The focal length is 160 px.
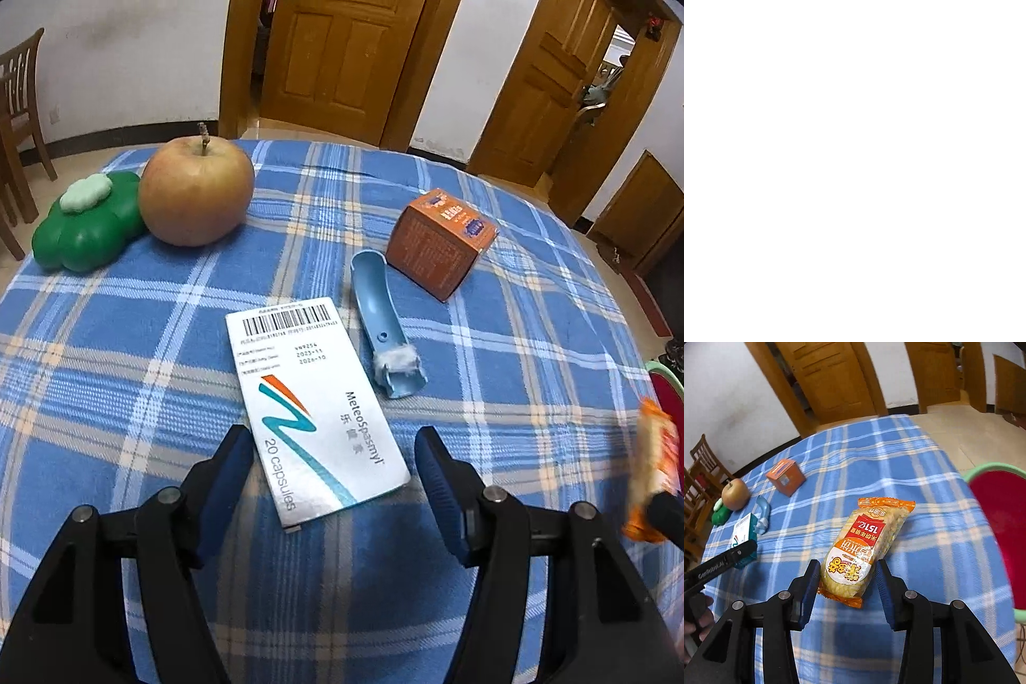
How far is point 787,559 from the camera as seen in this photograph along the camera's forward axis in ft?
0.60

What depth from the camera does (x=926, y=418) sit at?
135.6 cm

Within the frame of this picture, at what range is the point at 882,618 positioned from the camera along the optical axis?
0.388 ft

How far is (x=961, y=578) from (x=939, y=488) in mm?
110

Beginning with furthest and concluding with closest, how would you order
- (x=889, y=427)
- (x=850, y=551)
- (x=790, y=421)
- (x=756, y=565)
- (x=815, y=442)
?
(x=790, y=421) > (x=815, y=442) > (x=889, y=427) > (x=756, y=565) > (x=850, y=551)

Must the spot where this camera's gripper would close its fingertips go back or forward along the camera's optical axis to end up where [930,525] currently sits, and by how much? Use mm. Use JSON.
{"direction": "forward", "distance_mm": 26}

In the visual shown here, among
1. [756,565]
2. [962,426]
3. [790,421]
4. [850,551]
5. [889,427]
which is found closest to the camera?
[850,551]

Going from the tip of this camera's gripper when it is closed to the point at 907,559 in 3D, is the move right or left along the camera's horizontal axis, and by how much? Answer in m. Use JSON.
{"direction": "right", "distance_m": 0.053}

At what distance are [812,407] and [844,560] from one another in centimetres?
219.6

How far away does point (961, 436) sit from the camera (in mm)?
1060

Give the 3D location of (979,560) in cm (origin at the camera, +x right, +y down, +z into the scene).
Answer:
(11.9, 4.2, 11.7)

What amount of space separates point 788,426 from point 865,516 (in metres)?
1.84

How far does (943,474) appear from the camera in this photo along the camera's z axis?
0.19 meters

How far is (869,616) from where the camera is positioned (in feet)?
0.40

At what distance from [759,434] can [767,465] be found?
5.422 feet

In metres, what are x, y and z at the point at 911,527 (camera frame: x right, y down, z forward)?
(0.058, 0.014, 0.160)

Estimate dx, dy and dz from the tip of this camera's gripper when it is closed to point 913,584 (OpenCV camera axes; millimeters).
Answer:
(57, 19, 1)

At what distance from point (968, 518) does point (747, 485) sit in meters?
0.47

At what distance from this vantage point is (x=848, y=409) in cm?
167.8

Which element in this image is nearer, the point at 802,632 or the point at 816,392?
the point at 802,632

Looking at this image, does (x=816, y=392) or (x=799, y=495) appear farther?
(x=816, y=392)

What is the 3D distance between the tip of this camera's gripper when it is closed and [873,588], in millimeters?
35

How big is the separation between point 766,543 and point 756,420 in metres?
1.86

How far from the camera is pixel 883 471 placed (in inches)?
8.58

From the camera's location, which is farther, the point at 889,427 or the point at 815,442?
the point at 815,442

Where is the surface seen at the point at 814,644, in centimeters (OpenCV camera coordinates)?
(-3.8, 12.6, 11.5)

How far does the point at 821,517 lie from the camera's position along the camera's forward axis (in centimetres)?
20.6
